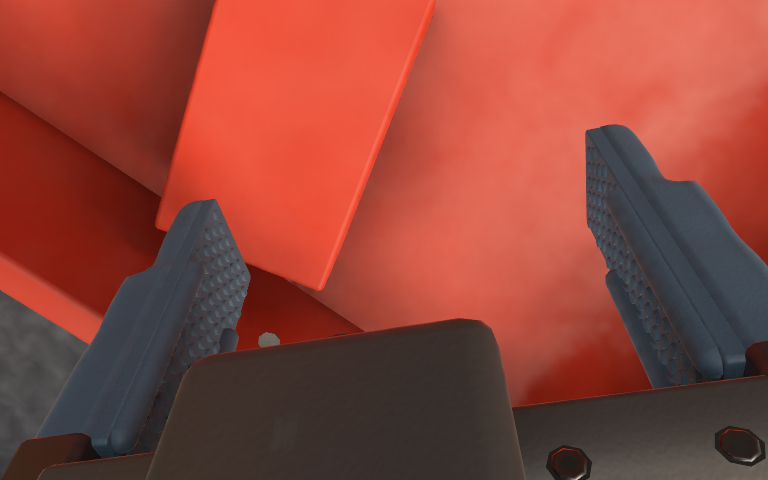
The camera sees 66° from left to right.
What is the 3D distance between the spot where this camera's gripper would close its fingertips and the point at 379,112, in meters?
0.036

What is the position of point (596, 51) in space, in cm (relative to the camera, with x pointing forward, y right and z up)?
(21.4, 7.7, 6.8)

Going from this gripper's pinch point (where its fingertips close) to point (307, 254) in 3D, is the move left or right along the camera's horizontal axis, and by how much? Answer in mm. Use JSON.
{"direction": "left", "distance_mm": 30}

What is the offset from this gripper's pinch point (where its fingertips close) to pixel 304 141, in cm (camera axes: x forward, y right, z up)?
(2.4, -3.0, 2.2)

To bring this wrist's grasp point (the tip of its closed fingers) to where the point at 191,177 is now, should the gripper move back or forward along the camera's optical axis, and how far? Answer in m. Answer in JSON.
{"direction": "forward", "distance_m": 0.030}

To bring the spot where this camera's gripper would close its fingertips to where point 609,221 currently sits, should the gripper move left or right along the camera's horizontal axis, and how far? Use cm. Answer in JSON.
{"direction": "right", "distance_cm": 4.5}

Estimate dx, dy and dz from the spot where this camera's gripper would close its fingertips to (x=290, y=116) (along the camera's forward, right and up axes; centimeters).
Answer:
(2.2, -3.4, 2.9)

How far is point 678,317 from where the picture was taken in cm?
9.3

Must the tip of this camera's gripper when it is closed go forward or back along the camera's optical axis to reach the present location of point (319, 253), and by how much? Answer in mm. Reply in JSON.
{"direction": "forward", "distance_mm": 35}

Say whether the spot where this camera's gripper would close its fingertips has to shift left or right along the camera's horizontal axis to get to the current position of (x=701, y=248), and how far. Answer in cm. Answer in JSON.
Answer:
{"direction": "right", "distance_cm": 4.9}

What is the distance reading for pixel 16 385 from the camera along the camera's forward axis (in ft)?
4.171

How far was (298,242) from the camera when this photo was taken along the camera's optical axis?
192 millimetres

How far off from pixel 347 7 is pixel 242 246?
3.21 inches

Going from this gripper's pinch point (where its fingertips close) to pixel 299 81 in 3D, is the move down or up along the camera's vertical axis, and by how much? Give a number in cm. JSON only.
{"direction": "up", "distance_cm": 3.9}

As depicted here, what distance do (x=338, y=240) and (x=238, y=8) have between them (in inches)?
2.97

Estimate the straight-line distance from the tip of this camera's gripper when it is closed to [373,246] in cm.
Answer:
8.7

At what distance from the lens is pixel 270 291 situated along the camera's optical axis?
0.236 m

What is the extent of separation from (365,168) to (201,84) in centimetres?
5.6

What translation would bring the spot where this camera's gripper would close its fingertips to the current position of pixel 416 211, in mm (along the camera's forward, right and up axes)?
(80, 8, 3)

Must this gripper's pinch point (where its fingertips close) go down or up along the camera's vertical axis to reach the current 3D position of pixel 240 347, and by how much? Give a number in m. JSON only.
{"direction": "down", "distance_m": 0.044}
